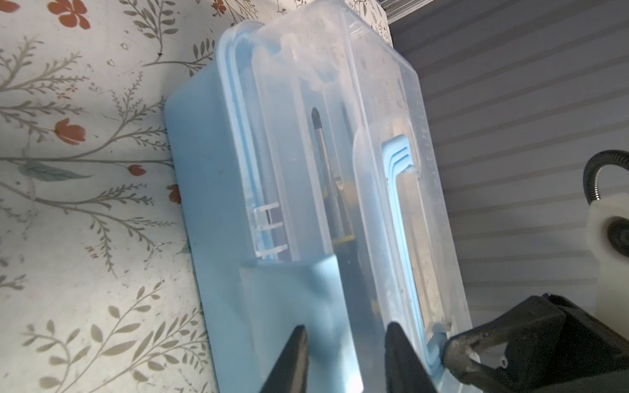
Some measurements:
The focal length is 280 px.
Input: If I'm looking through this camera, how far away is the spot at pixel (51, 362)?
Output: roughly 0.133 metres
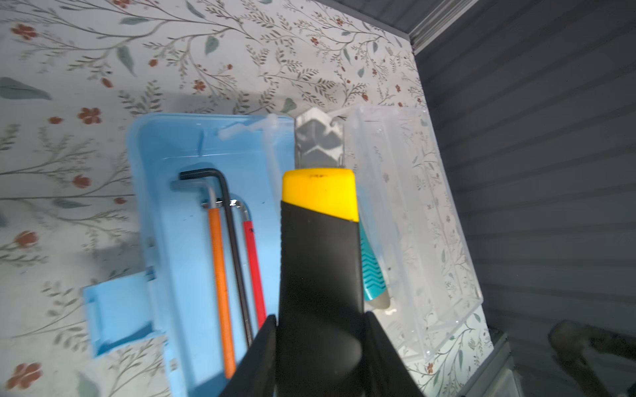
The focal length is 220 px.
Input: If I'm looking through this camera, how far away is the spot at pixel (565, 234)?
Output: roughly 0.423 metres
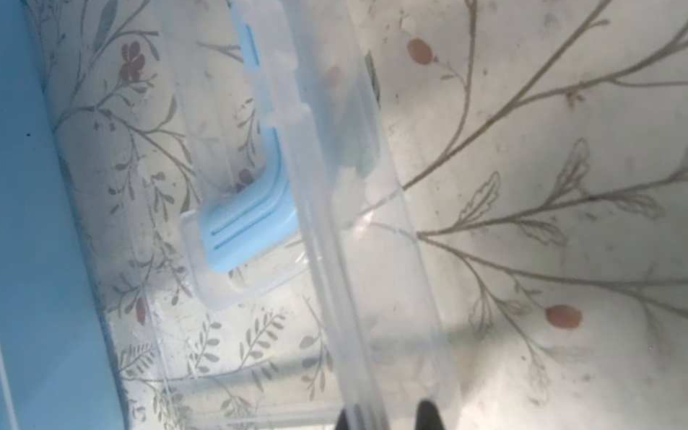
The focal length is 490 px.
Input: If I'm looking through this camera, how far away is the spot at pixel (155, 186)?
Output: roughly 0.197 metres
